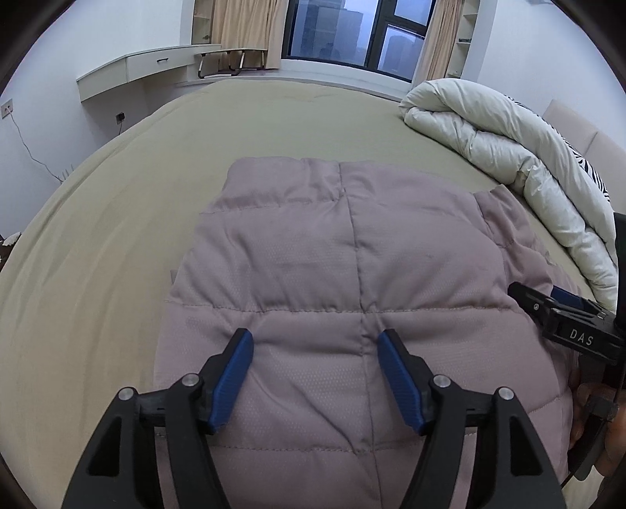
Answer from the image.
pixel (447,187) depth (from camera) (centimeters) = 17.6
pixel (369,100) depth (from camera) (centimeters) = 85.4
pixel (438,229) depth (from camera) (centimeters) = 14.4
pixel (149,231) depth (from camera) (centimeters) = 21.1
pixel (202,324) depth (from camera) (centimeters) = 11.2
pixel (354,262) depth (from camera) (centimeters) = 12.9
